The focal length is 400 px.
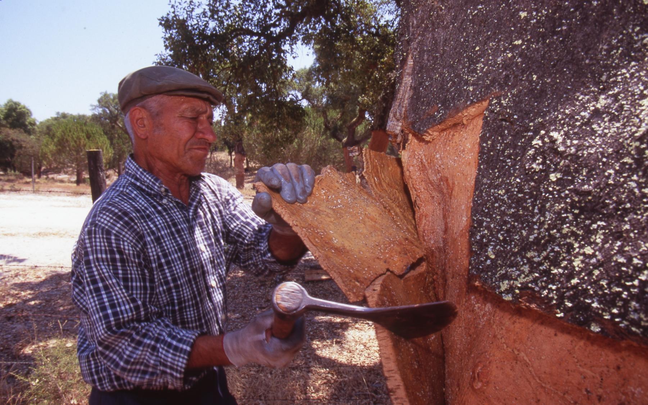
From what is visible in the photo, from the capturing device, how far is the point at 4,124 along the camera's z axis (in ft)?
95.8

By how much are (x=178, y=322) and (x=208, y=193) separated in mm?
643

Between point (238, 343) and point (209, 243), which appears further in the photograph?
point (209, 243)

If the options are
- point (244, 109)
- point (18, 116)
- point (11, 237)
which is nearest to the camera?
point (244, 109)

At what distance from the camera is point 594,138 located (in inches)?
34.3

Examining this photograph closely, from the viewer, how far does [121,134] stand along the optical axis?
28.0 meters

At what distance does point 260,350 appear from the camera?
1.28m

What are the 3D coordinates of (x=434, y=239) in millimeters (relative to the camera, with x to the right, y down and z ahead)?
(373, 125, 1359)

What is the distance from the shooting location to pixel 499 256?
103 centimetres

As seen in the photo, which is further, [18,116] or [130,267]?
[18,116]

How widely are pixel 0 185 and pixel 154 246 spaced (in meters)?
20.8

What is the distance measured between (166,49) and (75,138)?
18.8 meters

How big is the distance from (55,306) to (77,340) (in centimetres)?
416

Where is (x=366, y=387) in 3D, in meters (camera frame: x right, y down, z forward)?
(0.34, 1.51, 3.28)

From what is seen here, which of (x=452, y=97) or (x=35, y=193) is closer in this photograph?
(x=452, y=97)

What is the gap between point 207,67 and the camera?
631 cm

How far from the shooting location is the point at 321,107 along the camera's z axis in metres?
16.1

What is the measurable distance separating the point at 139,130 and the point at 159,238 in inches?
19.7

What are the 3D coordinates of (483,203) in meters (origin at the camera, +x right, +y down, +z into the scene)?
(0.43, 0.00, 1.10)

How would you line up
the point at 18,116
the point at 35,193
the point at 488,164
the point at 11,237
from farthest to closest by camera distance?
the point at 18,116 > the point at 35,193 > the point at 11,237 > the point at 488,164

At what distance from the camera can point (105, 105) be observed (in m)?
30.8

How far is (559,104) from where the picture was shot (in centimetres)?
95

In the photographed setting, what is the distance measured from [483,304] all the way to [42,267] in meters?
7.38
